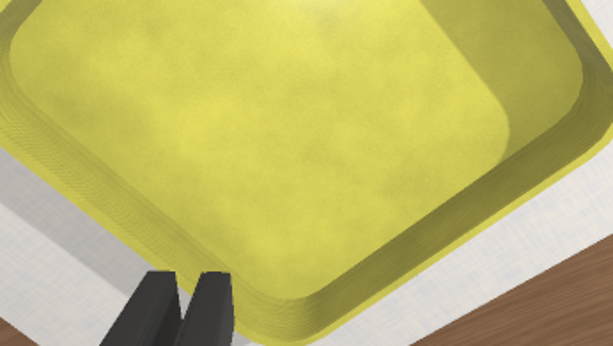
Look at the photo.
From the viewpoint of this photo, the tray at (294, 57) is 8.7 inches away.
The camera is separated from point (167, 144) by 9.6 inches.
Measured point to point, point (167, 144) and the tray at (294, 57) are 3.0 inches apart.
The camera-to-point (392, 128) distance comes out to 9.3 inches.
